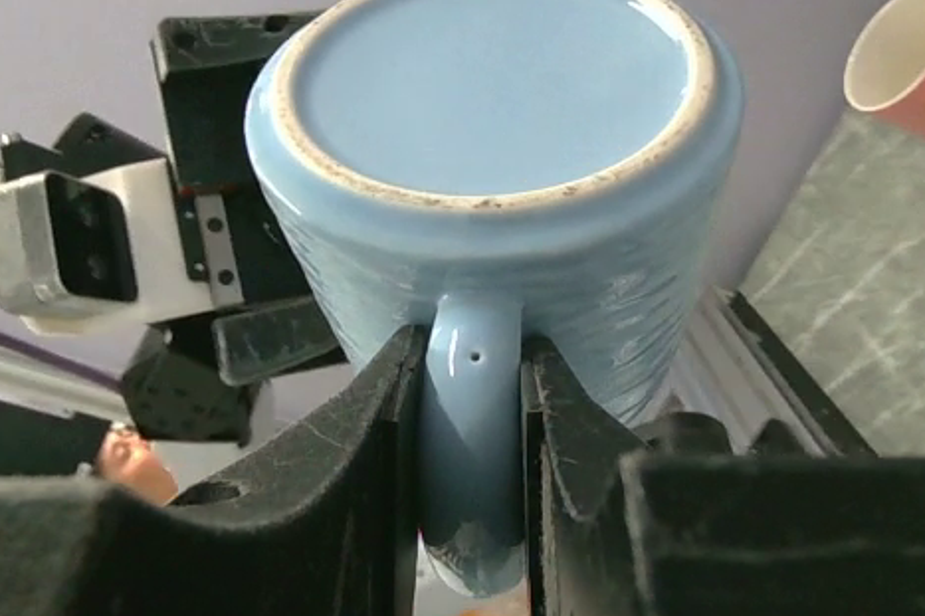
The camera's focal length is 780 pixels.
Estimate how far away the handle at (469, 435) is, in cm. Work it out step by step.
True span ≈ 5.1 cm
Edges: (467, 293), (472, 594)
Span in pixels = √((472 − 467)² + (594 − 293)²) = 301 px
Distance = focal length × true span / span in pixels = 780 × 5.1 / 301 = 13.2 cm
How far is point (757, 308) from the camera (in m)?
0.69
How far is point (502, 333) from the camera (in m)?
0.13
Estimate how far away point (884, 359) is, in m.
0.53
